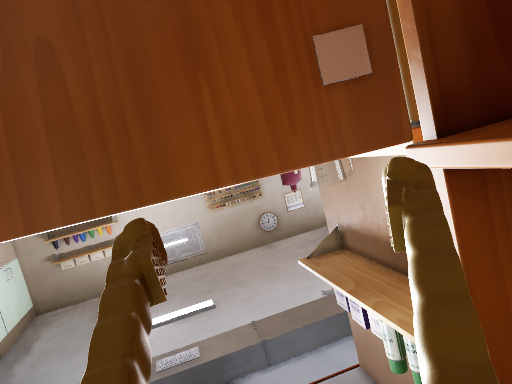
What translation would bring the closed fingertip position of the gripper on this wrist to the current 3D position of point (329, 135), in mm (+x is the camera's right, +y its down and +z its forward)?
(46, -49, 106)

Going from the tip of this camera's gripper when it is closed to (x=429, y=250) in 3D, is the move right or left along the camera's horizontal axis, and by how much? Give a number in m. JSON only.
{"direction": "right", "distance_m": 0.039}

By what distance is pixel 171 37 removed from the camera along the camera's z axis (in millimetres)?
273

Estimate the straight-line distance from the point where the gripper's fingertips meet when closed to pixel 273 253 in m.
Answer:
5.283

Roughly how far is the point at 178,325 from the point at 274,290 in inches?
39.70

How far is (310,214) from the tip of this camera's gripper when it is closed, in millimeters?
5966

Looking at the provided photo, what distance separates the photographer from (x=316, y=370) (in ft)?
8.348

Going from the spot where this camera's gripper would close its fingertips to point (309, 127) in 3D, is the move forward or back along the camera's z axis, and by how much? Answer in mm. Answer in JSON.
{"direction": "forward", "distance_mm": 106}

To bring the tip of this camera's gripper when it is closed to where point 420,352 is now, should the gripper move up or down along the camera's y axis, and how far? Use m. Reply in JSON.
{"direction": "down", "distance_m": 0.021}

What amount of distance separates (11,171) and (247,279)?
4.439 m

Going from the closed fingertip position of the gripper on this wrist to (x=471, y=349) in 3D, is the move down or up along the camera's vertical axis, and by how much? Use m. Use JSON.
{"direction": "down", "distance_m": 0.019}

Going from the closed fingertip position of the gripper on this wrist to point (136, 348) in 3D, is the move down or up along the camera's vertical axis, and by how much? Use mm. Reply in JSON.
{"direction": "down", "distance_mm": 30}

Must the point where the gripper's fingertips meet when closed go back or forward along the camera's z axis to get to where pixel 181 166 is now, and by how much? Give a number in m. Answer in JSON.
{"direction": "forward", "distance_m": 0.111}

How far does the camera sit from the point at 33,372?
11.672 ft

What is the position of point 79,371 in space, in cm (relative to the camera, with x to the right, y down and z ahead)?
(-149.7, 152.3, 335.4)

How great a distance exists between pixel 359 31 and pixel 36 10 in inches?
8.73

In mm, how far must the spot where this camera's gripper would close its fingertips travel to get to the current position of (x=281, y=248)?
5425

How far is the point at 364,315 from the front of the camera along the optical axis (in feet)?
4.332

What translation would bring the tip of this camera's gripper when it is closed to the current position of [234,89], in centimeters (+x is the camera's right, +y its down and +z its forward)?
(-2.1, -8.1, 10.3)

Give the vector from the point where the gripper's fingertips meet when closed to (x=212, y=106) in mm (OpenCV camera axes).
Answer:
(-37, -70, 105)
